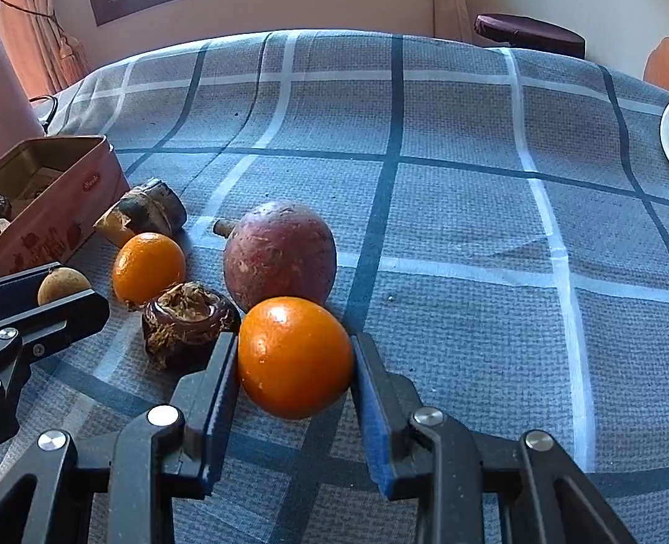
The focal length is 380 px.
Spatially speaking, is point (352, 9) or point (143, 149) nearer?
point (143, 149)

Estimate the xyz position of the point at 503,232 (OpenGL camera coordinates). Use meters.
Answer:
(0.097, 0.021, -0.201)

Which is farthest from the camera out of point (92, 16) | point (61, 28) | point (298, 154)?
point (92, 16)

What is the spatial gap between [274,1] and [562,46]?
135.0 cm

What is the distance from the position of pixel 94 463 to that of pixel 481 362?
143 millimetres

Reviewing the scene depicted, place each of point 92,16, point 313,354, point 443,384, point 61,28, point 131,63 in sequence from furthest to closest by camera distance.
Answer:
point 92,16 > point 61,28 > point 131,63 > point 443,384 > point 313,354

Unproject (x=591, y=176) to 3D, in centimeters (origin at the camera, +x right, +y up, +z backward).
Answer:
(20.3, 6.9, -23.9)

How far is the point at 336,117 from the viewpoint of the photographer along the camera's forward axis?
1.005 ft

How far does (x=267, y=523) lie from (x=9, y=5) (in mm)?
1209

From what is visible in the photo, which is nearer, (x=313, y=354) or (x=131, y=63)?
(x=313, y=354)

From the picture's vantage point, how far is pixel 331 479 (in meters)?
0.121

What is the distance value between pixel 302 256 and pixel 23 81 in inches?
44.81

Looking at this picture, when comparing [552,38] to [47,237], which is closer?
[47,237]

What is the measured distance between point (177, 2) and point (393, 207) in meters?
1.217

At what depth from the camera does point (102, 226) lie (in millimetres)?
180

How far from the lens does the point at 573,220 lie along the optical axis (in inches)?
8.04

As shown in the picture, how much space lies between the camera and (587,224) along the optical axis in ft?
0.661

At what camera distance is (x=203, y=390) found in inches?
3.33

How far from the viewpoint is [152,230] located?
0.617 feet

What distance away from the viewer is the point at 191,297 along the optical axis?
5.77 inches

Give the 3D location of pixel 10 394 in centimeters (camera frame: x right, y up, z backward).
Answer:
(-9.3, -3.9, -7.6)

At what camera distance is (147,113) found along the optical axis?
348 millimetres
